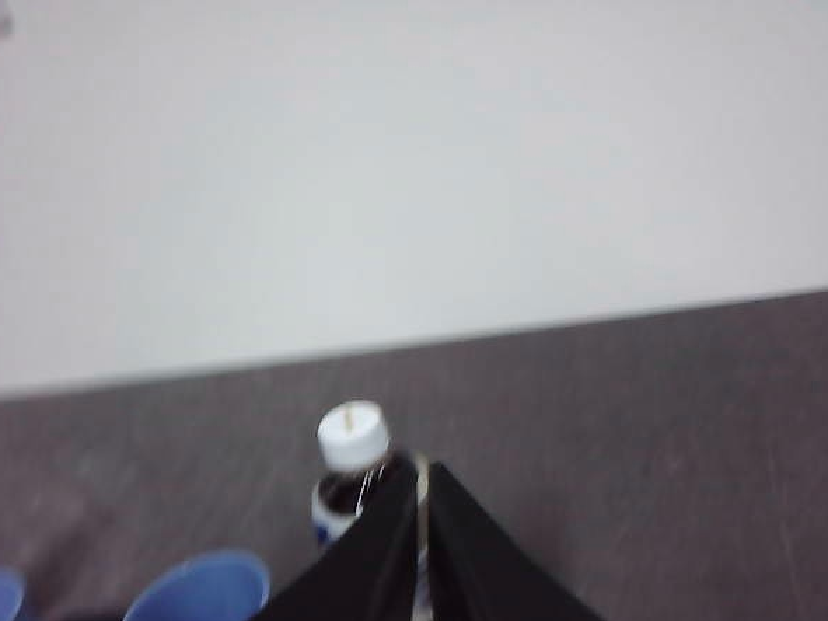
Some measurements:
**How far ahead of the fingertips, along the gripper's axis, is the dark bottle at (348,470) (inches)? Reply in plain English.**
5 in ahead.

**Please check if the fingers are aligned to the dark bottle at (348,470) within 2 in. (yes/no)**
no

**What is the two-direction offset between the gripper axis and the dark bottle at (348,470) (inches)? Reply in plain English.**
Go 1 in left and 3 in down.

